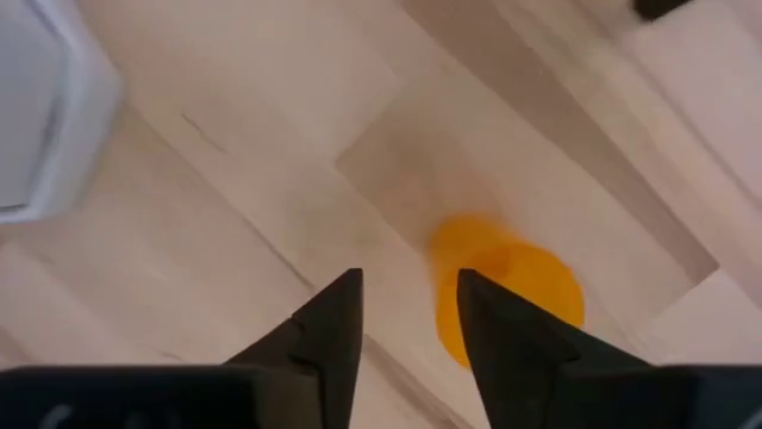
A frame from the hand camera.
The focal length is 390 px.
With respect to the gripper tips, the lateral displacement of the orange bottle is 0.031 metres right.
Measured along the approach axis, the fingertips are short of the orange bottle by 0.064 metres.
